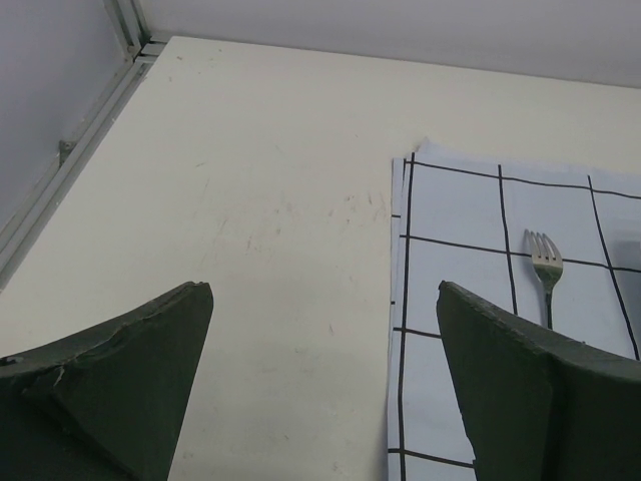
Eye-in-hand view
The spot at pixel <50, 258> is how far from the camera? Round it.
~30 cm
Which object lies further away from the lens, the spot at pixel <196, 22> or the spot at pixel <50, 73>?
the spot at pixel <196, 22>
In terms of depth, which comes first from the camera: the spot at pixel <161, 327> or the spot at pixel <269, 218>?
the spot at pixel <161, 327>
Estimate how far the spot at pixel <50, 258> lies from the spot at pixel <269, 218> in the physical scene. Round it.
~17 cm
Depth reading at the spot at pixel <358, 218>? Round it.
~33 cm
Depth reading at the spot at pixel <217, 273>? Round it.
~30 cm
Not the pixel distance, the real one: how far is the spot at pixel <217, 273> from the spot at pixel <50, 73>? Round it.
~30 cm
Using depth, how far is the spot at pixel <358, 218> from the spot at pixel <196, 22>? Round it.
~36 cm
